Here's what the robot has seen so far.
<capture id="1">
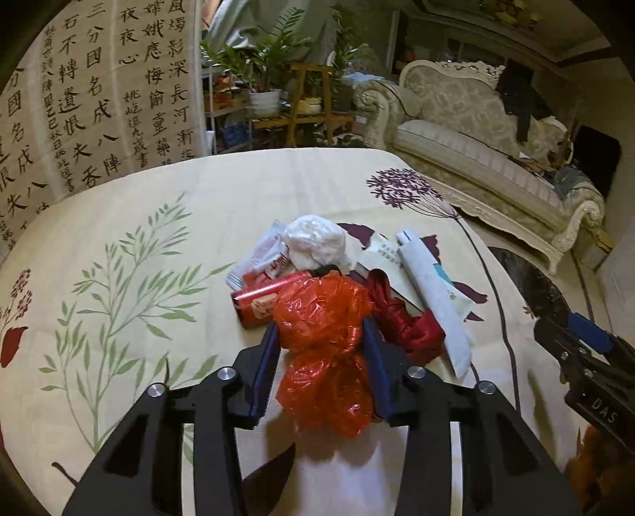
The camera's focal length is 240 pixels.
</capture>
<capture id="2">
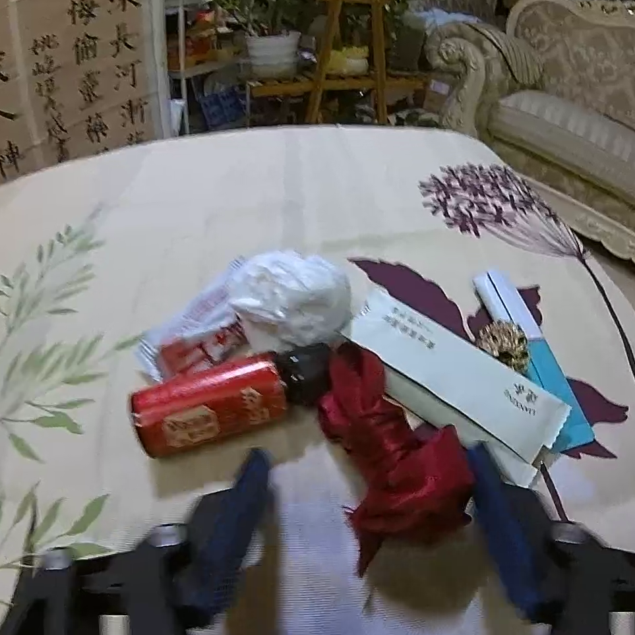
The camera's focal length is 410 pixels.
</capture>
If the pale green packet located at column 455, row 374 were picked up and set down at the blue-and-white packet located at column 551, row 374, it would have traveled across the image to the right.
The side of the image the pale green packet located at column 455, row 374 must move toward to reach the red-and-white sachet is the left.
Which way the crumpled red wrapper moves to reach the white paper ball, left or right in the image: left.
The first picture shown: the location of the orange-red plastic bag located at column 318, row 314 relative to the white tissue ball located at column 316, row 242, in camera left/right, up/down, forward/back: 0.2cm right, 3.7cm down and 4.6cm back
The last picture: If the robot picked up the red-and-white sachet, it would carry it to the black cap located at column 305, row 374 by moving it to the right in the frame.
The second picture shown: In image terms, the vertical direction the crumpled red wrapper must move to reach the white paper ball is up.
